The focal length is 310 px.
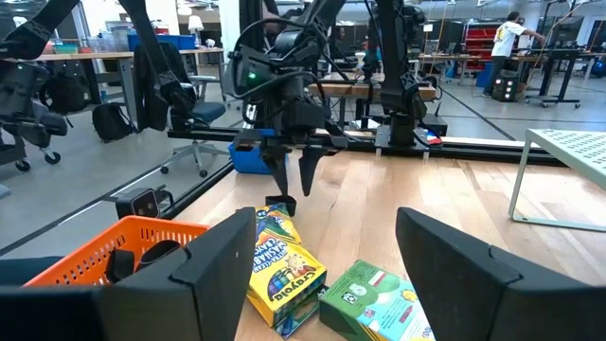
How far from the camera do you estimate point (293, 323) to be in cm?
28.1

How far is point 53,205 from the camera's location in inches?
88.47

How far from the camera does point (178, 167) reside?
9.557 feet

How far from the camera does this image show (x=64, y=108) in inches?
136.35

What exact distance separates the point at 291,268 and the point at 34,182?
3259mm

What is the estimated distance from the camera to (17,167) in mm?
2945

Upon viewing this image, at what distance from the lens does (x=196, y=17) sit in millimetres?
4864

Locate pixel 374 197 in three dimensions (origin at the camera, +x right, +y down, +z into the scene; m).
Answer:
(0.125, 0.049, 0.531)

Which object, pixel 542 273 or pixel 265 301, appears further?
pixel 265 301

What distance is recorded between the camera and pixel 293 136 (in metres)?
0.452

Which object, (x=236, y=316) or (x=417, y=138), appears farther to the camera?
(x=417, y=138)

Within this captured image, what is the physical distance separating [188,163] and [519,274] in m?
3.174

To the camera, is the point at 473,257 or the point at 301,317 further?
the point at 301,317

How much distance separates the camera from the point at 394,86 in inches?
26.65

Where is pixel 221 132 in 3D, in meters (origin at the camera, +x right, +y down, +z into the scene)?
(-0.226, -0.103, 0.859)

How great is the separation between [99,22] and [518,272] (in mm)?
4768

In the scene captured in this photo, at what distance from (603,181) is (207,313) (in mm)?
353
